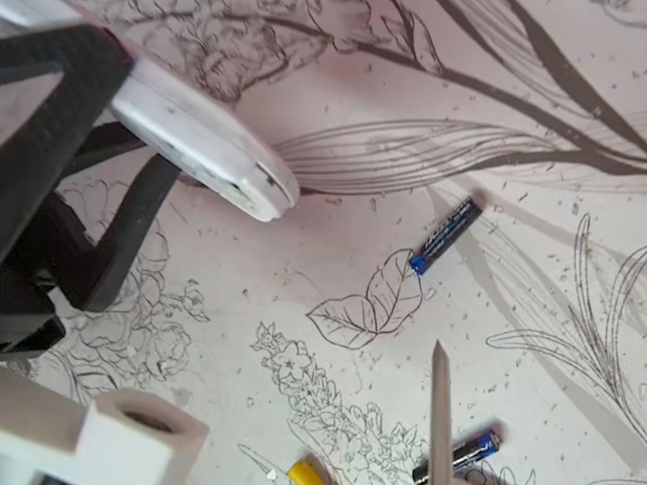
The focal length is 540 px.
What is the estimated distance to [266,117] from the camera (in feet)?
1.047

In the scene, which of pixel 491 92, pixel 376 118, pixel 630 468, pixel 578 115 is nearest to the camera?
pixel 630 468

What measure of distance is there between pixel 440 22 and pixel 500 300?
13.6 centimetres

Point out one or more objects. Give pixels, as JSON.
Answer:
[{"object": "screwdriver", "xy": [437, 428]}]

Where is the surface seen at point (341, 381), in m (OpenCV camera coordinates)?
(0.012, 0.066, 0.282)

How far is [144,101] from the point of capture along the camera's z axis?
6.80 inches

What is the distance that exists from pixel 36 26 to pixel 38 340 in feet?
0.369

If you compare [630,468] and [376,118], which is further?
[376,118]

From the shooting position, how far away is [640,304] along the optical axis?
21.4 centimetres

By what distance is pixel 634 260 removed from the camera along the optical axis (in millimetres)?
217

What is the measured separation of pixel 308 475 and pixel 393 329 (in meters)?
0.082

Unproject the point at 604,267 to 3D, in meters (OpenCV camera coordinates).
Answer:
(0.125, 0.010, 0.222)

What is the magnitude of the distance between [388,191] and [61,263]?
141mm

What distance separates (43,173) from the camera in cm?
16.9

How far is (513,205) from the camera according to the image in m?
0.245

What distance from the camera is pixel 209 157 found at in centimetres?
17.0

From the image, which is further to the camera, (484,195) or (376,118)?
(376,118)

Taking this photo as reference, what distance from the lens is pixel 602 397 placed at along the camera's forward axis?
8.61 inches
